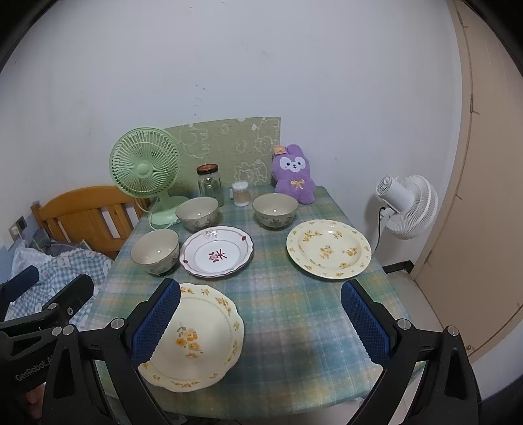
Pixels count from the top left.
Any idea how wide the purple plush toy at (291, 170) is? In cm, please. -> About 12.1 cm
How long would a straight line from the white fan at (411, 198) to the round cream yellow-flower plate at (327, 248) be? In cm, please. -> About 49.5 cm
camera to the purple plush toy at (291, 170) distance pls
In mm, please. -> About 649 mm
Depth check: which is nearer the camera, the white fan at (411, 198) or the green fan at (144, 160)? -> The green fan
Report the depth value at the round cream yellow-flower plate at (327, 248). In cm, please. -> About 48.4 cm
